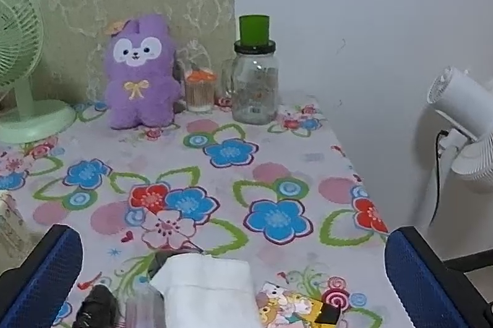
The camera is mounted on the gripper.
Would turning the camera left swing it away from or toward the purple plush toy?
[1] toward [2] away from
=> 1
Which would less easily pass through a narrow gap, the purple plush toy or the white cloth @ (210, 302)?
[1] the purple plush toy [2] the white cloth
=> 1
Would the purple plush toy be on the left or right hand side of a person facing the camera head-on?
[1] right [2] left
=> 1
